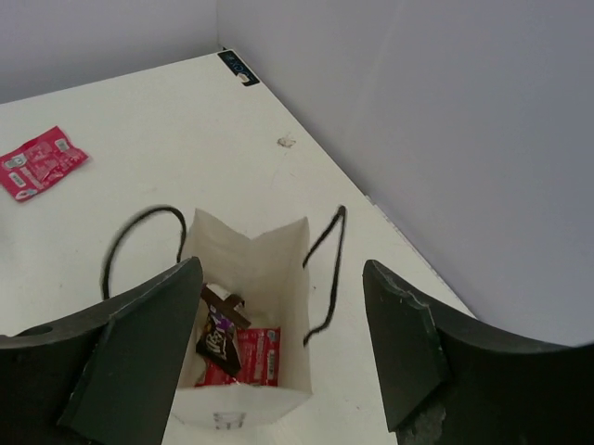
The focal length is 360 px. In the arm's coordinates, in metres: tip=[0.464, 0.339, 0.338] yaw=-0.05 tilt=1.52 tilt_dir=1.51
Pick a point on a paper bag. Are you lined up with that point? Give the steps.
Paper bag: pixel (261, 269)
Spot straight below the gripper: (236, 406)
Gap right in the image ≈ 0.003 m
Gap up in the image ≈ 0.091 m
Image right, in the arm's axes = (cos(yaw), sin(yaw)) = (cos(-0.05), sin(-0.05)) = (0.999, -0.050)
Image up, in the arm's axes = (-sin(yaw), cos(yaw)) = (0.050, 0.999)
Move = gap right · image right + gap up · image up = 0.003 · (0.999, -0.050) + 0.091 · (0.050, 0.999) = (0.008, 0.091) m
New position = tip + move = (0.464, 0.339) + (0.008, 0.091) = (0.472, 0.430) m
Length of the move = √(0.008² + 0.091²) = 0.091 m
Lined up (within 0.02 m)? 0.091 ≥ 0.02, so no
